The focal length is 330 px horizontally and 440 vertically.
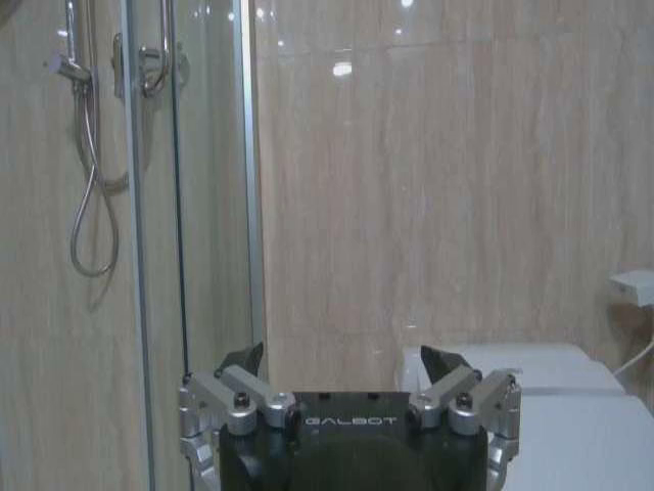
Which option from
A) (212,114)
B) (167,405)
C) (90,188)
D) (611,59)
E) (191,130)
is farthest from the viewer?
(90,188)

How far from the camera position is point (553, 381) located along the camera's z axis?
66.2 centimetres

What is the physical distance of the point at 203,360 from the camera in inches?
26.68

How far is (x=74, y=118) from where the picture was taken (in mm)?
1001

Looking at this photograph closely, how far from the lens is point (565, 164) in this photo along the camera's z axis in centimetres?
88.7

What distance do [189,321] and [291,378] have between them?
0.423 m

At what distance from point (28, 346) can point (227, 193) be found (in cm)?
77.8

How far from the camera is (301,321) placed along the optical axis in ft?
3.180

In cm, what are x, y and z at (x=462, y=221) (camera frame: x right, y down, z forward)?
(36.7, -6.2, 91.8)

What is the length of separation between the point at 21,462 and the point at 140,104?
3.453ft

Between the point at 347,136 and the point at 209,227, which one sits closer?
the point at 209,227

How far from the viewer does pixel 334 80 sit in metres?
0.932

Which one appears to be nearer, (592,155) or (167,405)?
(167,405)

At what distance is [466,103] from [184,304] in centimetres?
79.6

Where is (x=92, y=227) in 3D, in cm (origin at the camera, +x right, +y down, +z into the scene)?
(-72.3, -5.4, 100.4)

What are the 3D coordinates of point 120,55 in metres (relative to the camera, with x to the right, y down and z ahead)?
(-0.568, -0.396, 0.890)

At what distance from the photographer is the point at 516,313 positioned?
36.16 inches

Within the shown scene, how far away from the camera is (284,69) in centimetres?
94.7

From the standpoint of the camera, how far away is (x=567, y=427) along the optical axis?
0.568 meters

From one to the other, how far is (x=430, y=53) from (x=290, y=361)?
76.2 centimetres

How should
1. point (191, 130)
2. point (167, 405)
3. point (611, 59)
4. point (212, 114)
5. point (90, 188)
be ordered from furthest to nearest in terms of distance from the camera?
point (90, 188) → point (611, 59) → point (212, 114) → point (191, 130) → point (167, 405)

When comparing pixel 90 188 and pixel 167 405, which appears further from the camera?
pixel 90 188

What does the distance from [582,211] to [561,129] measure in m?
0.176
